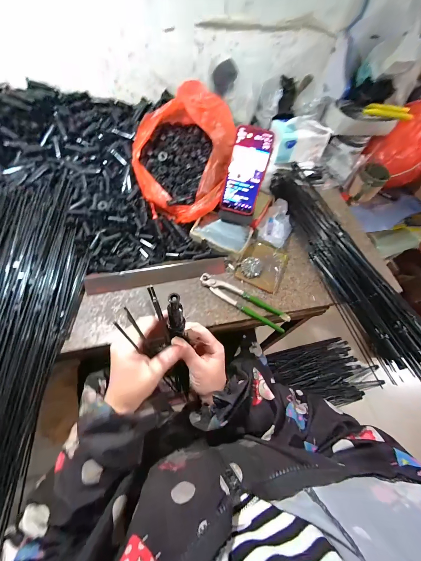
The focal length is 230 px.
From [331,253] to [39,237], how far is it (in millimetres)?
625

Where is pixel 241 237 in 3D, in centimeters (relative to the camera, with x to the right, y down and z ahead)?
(7.3, -10.2, 54.5)

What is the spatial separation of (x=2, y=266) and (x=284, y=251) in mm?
590

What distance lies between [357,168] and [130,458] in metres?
0.88

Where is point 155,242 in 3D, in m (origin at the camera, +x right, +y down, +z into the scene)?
(-0.119, -0.081, 0.502)

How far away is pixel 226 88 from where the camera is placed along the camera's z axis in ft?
1.89

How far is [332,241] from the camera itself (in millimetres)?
550

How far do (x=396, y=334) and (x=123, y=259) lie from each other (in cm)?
57.8

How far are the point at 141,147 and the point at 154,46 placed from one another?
0.30 meters

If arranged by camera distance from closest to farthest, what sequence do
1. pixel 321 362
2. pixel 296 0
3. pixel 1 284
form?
1. pixel 1 284
2. pixel 296 0
3. pixel 321 362

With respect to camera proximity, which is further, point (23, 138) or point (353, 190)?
point (353, 190)

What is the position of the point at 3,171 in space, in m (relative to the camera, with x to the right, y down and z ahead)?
(-0.483, -0.253, 0.541)

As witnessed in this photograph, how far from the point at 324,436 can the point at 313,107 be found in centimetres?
79.6

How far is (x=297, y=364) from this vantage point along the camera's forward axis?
45.47 inches

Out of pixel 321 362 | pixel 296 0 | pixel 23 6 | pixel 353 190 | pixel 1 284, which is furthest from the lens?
pixel 321 362

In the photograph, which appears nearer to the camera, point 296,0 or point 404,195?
point 296,0

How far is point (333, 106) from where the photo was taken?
641 mm

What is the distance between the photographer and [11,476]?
1.105 feet

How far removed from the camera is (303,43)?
0.63 metres

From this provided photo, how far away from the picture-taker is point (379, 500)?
0.611 feet

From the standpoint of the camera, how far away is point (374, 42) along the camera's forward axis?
63.7 centimetres

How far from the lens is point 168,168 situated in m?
0.53

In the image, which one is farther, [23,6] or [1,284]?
[23,6]
